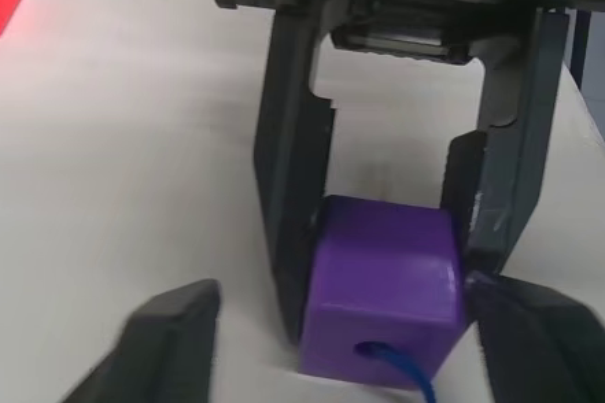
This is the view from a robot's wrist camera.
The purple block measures 29 mm across.
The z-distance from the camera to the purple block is 104 mm.
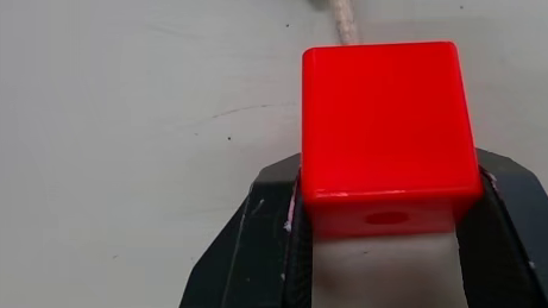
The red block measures 28 mm across.
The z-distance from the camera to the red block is 74 mm.
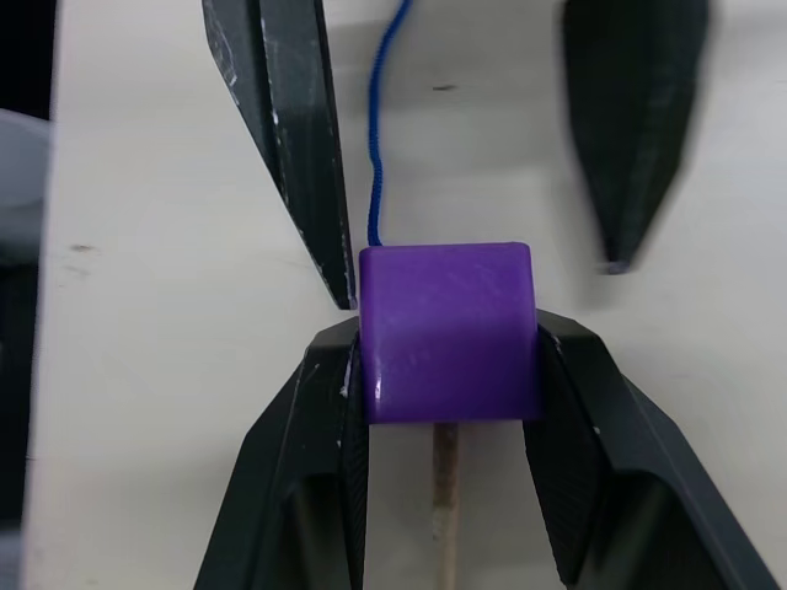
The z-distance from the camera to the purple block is 78 mm.
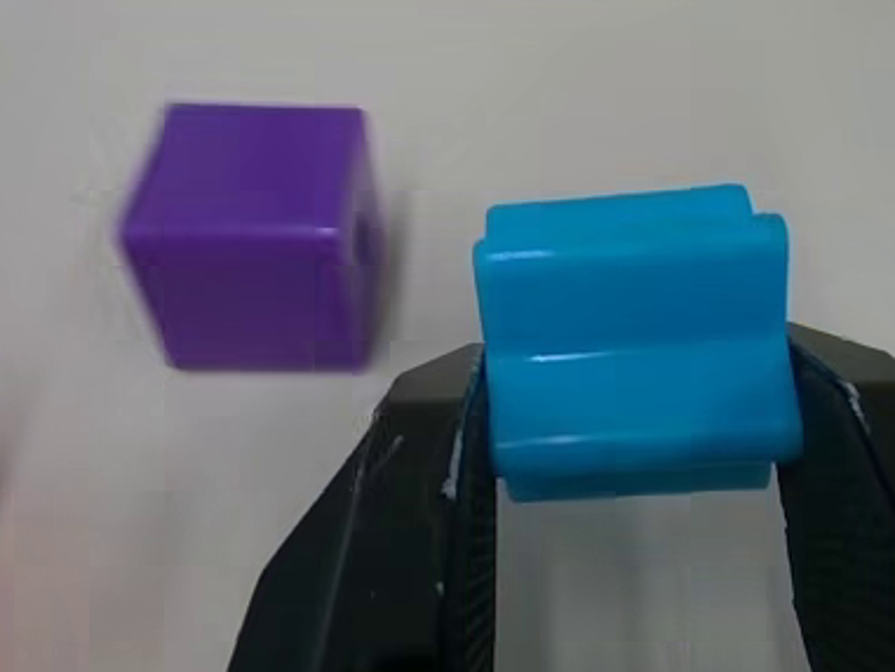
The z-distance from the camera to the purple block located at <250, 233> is 116 mm.
